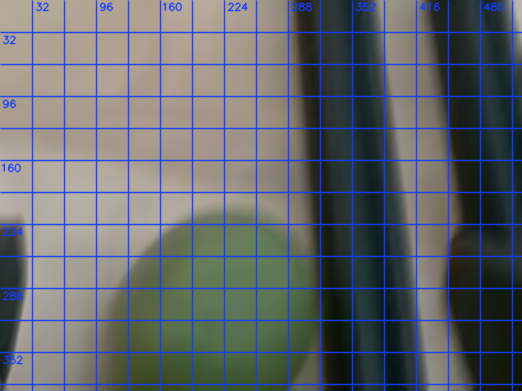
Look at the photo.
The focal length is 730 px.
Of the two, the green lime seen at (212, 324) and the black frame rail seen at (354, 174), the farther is the black frame rail.
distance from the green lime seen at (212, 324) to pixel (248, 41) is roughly 0.108 m
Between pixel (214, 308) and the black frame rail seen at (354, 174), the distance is 0.073 m.
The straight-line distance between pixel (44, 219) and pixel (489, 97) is 0.149 m.
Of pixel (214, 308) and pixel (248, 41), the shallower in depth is pixel (214, 308).
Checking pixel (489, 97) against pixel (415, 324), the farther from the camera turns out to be pixel (489, 97).
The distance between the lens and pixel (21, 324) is 0.186 m.
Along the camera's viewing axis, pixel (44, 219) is 0.196 m out.
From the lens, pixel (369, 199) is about 0.222 m away.
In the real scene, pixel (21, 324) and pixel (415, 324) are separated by 0.107 m, point to point.
